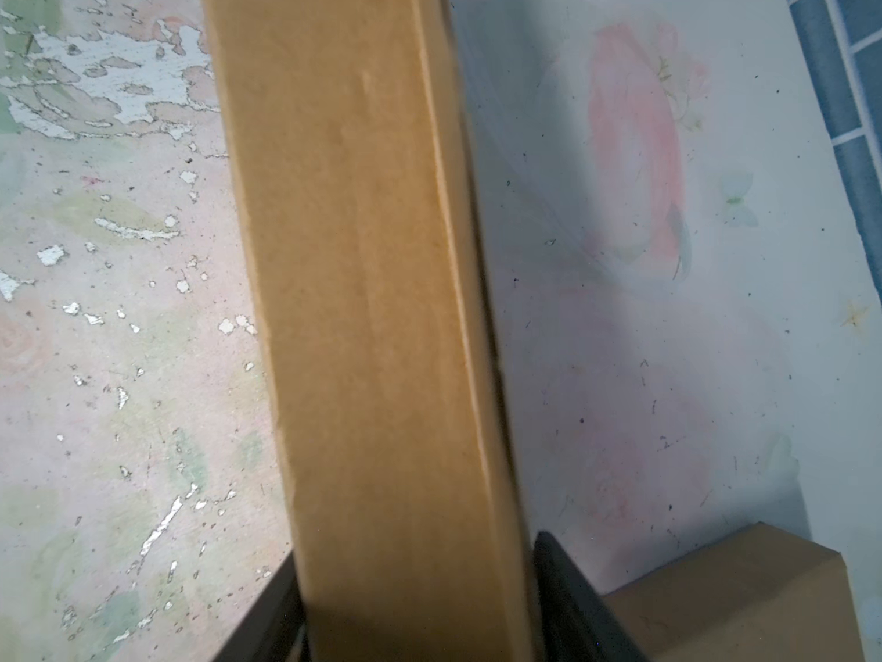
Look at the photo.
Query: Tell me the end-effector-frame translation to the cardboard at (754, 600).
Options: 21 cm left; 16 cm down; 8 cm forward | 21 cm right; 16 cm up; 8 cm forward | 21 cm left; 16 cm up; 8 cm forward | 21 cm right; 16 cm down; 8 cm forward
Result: 21 cm right; 16 cm down; 8 cm forward
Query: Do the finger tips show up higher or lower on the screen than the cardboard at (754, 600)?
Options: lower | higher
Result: higher
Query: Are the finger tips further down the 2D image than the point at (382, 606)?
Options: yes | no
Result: no
